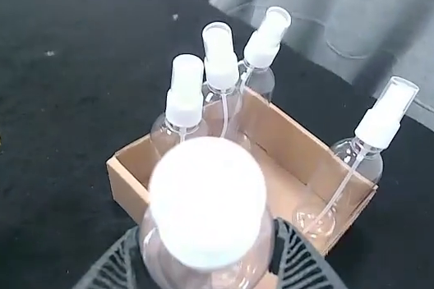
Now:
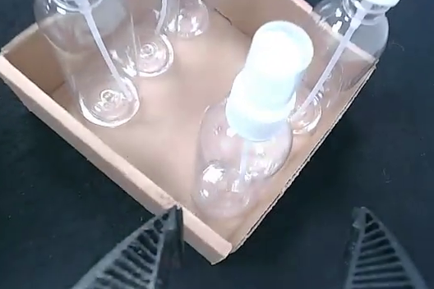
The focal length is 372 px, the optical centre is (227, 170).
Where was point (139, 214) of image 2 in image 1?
hidden
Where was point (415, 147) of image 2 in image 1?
[412, 260]
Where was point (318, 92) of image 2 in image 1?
[331, 206]
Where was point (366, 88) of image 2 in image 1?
[370, 206]
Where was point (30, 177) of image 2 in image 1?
[105, 248]
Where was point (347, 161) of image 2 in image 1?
[355, 265]
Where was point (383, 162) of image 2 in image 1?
[386, 269]
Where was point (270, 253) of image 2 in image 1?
out of view
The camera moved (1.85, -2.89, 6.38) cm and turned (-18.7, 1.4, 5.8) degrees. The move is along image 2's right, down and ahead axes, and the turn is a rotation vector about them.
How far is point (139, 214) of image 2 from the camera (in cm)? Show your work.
Match in image 1: hidden, so can't triangulate
Depth by eye ≈ 22.1 cm
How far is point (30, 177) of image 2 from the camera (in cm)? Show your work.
Match in image 1: (105, 248)
Lens distortion: small
Without the rotation = (105, 248) rotated by (18.7, -1.4, -5.8) degrees = (100, 138)
Disparity in x = 100 - 30 = 70 px
Pixels from centre = 100 - 227 = -127 px
Depth = (focal length × move right - pixels from centre × move ahead) / disparity = (372 × 1.85 - (-127) × 6.38) / 70 = (688.2 - (-810.26)) / 70 = 1498.46 / 70 = 21.4 cm
